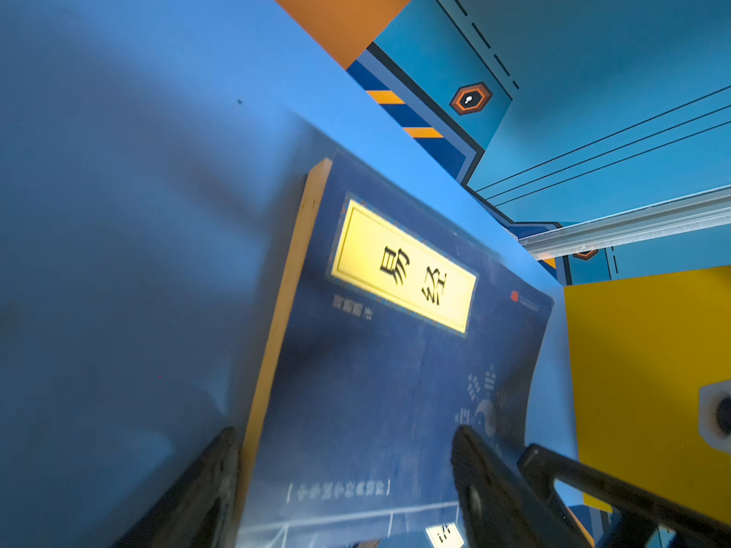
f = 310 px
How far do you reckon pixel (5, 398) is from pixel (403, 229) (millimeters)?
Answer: I'd say 132 mm.
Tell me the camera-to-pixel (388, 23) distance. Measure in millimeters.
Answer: About 294 mm from the camera.
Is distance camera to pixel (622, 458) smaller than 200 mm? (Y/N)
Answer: N
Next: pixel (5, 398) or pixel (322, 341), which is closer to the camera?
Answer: The closer one is pixel (5, 398).
